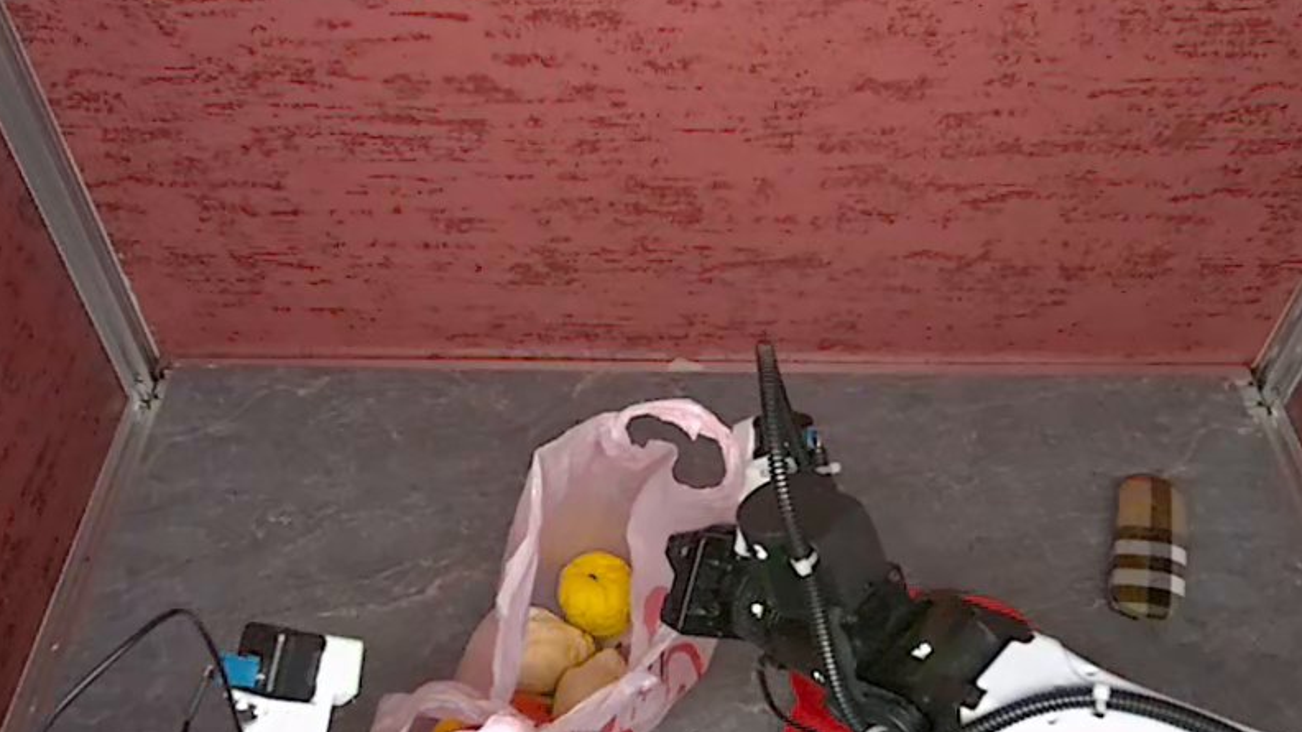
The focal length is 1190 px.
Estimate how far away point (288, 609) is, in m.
1.05
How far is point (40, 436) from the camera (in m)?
1.09
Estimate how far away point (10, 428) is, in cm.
103.3
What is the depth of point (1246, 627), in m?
1.05
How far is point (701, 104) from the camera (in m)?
1.02
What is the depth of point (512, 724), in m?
0.58
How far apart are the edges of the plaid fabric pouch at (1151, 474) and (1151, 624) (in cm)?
15.6
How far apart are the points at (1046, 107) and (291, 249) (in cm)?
71.3
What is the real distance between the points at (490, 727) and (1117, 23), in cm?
77.9
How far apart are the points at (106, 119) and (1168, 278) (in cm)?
100.9
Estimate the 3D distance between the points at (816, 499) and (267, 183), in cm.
70.8
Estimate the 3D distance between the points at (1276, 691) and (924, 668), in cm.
57.8
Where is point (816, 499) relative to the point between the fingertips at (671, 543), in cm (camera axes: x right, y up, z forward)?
7.4, 3.4, -20.1
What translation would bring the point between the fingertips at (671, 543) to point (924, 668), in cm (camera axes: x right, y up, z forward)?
12.6, -5.1, -22.8
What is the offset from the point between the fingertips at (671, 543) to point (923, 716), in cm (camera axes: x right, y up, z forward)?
12.5, -7.6, -22.8
